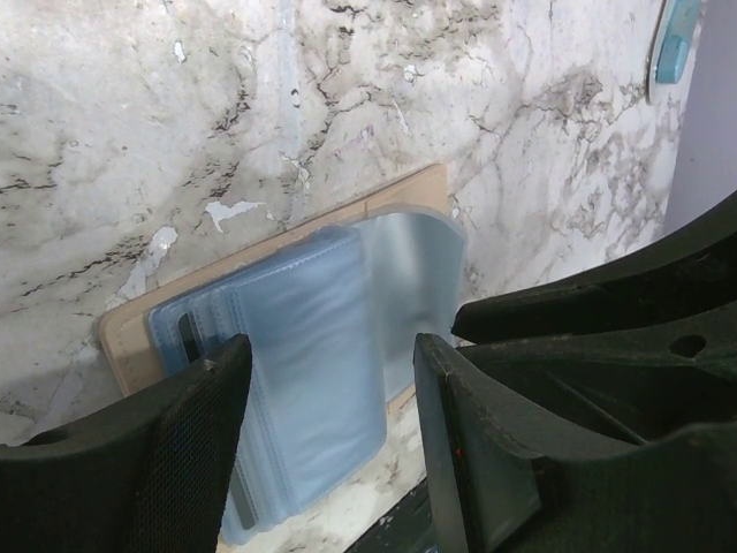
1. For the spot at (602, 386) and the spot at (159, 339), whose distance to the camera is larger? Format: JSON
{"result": "spot at (602, 386)"}
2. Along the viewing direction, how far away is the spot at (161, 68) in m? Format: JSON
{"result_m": 0.125}
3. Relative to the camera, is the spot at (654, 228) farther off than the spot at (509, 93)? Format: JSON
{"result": true}
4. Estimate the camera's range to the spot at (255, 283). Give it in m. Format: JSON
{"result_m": 0.148}
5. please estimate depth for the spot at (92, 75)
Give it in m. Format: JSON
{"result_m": 0.114}
